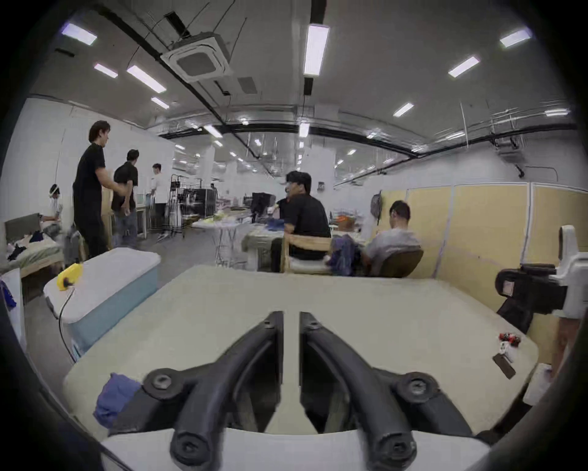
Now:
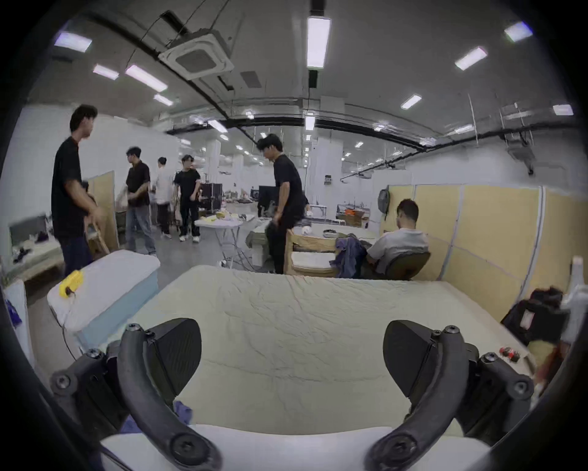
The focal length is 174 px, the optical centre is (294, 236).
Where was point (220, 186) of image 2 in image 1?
[214, 192]
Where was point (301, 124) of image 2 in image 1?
[295, 131]
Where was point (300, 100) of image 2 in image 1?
[295, 107]
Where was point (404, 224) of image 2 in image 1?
[397, 225]
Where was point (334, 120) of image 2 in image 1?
[328, 127]
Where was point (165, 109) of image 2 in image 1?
[161, 113]
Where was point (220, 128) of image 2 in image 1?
[215, 133]
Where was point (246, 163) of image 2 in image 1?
[240, 170]
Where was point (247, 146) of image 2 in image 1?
[241, 152]
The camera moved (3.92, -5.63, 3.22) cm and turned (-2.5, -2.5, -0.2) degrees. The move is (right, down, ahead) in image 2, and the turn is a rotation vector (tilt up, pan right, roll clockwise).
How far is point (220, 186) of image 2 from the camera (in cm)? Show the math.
Same point in image 1: (214, 192)
Lens distortion: too large to triangulate
Estimated depth ≈ 638.5 cm
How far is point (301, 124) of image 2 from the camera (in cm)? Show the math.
Same point in image 1: (295, 131)
Lens distortion: too large to triangulate
Estimated depth ≈ 528.7 cm
